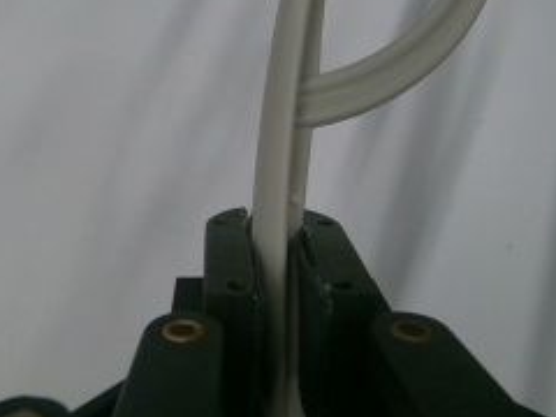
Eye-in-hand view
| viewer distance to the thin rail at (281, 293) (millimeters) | 92 |
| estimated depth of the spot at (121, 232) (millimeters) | 200 |
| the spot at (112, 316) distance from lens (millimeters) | 191 |
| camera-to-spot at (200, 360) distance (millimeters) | 65 |
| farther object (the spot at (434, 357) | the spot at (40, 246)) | spot at (40, 246) |
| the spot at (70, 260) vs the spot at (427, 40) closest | spot at (427, 40) |
